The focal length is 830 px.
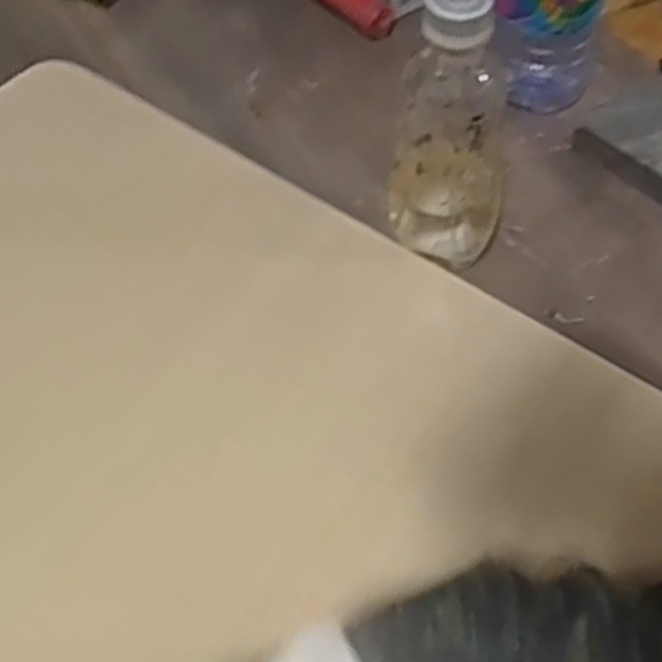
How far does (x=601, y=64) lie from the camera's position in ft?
1.860

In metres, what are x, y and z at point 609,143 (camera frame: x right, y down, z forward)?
(0.179, -0.118, 0.510)

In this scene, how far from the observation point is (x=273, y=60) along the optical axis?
595 millimetres

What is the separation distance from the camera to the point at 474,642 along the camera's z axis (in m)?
0.242

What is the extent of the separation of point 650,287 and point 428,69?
19.2 cm

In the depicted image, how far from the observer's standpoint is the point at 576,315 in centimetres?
46.3

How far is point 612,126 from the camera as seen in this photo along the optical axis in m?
0.504

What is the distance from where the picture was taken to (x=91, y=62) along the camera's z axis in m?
0.604

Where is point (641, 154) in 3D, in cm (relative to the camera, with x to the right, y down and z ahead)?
(19.5, -11.0, 49.9)

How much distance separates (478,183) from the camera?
1.462ft

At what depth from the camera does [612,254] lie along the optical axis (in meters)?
0.488

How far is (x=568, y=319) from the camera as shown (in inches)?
18.24

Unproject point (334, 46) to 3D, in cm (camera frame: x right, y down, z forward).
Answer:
(0.8, -19.9, 60.0)
